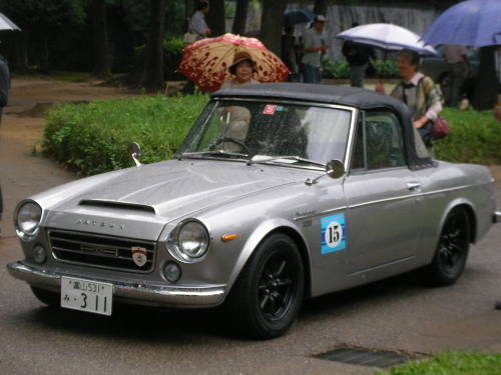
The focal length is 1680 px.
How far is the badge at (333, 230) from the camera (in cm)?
940.4
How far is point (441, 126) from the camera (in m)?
12.640
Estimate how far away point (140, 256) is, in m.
8.641
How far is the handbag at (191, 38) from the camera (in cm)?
2920.0
